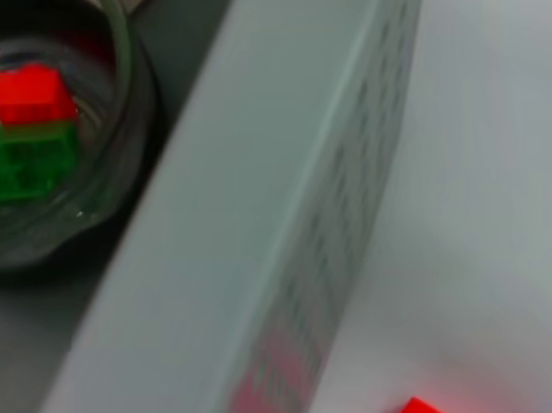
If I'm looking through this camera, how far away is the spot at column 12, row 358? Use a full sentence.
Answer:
Judging by eye, the spot at column 12, row 358 is 21.8 cm from the camera.
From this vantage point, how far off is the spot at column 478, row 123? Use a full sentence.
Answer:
Looking through the camera, the spot at column 478, row 123 is about 22.7 cm away.
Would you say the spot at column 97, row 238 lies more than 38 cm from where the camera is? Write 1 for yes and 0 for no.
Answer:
0
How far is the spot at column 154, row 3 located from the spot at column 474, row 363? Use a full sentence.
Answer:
Going straight from the spot at column 154, row 3 to the spot at column 474, row 363 covers 12.8 cm.
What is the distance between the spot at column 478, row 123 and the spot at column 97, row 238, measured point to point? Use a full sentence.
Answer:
The segment joining the spot at column 478, row 123 and the spot at column 97, row 238 has a length of 10.2 cm.
